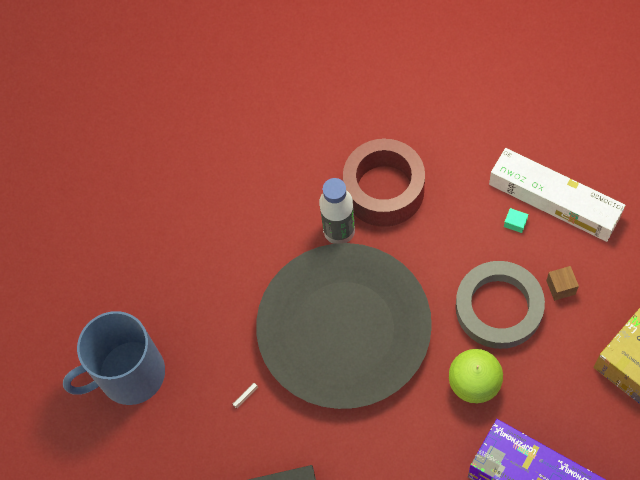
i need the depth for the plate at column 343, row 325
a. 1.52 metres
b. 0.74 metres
a
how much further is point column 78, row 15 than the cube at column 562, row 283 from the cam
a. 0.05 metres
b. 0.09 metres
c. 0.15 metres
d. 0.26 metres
d
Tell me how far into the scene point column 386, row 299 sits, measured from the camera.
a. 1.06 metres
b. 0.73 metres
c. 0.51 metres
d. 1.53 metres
d
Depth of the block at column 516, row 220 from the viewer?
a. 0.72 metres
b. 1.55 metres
b
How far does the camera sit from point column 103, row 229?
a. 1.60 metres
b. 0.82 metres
a
